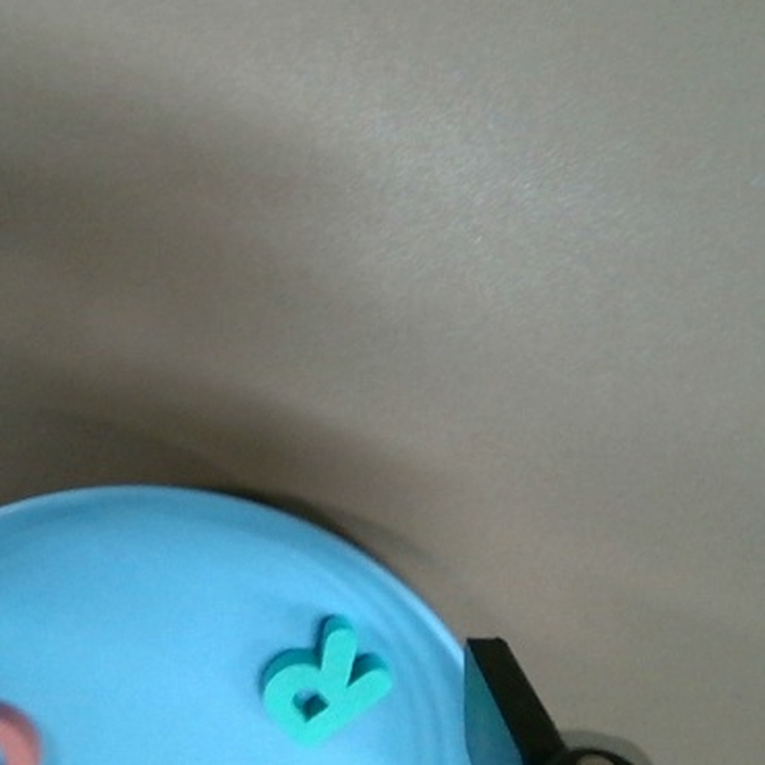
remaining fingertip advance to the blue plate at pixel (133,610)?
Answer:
About 59 mm.
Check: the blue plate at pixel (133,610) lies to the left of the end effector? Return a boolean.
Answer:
True
